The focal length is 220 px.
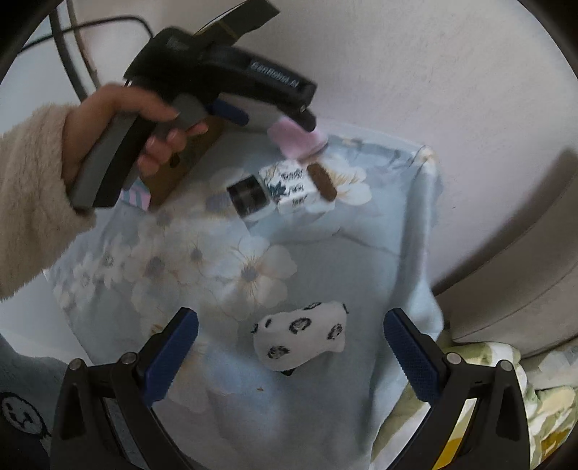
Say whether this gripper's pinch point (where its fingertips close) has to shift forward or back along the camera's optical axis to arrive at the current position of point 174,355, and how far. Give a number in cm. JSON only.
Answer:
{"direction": "back", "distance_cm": 5.2}

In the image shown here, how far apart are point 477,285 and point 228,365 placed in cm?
39.2

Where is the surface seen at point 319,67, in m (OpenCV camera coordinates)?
(0.035, -0.198, 0.194)

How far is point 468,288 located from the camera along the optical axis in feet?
0.98

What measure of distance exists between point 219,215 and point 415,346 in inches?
8.45

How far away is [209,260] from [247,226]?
0.05 meters

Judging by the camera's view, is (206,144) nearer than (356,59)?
No

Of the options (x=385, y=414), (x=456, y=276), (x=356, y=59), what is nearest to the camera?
(x=385, y=414)

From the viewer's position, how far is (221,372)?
0.15 metres

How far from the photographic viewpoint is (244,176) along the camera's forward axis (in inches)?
10.17

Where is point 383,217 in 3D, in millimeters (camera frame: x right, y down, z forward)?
(97, -26, 212)

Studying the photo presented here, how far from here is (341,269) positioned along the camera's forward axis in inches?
7.46

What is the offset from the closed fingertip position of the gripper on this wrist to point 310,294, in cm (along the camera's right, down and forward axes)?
(1.7, 0.7, 5.2)

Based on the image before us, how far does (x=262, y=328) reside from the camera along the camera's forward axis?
0.14m

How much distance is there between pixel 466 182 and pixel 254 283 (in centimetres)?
29.1

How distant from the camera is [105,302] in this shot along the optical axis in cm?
19.1

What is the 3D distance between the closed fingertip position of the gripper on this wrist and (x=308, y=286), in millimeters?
57

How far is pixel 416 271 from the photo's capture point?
14.8 cm

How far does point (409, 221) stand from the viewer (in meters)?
0.20

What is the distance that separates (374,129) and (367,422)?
0.988 ft

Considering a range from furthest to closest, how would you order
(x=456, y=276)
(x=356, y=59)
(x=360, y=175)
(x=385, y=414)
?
(x=456, y=276), (x=360, y=175), (x=356, y=59), (x=385, y=414)

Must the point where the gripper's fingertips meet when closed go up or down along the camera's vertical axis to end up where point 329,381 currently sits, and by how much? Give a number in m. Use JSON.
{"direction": "down", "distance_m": 0.071}

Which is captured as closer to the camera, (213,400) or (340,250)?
(213,400)

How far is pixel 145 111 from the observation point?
0.12m

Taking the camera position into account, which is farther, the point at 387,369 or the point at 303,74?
the point at 303,74

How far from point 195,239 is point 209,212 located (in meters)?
0.04

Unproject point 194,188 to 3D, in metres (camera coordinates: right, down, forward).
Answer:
(-0.119, -0.068, 0.259)
